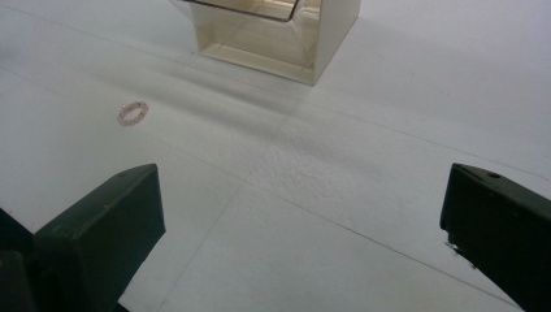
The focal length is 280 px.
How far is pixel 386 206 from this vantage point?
0.20m

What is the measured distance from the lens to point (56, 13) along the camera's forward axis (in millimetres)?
398

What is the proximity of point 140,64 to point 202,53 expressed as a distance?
2.75 inches

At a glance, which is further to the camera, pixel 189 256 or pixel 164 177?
pixel 164 177

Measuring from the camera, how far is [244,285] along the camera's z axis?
0.18 m

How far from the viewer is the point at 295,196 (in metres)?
0.21

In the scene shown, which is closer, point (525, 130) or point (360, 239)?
point (360, 239)

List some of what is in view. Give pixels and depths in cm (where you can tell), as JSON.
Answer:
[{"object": "box", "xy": [280, 39], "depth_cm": 27.3}, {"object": "ring", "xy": [134, 112]}]

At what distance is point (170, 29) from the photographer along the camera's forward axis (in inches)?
13.61

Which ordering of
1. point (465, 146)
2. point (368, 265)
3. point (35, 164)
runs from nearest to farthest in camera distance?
1. point (368, 265)
2. point (465, 146)
3. point (35, 164)

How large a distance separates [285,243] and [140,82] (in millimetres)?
227

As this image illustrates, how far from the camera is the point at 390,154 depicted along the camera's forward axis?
0.715 ft

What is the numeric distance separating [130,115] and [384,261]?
25.1 centimetres

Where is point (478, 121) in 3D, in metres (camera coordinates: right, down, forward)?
(0.165, -0.028, 0.227)

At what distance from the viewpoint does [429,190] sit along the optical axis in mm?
199

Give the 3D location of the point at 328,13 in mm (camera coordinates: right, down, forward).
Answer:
(44, -118, 234)

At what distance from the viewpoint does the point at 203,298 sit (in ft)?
0.57

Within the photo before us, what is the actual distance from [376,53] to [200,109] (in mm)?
182
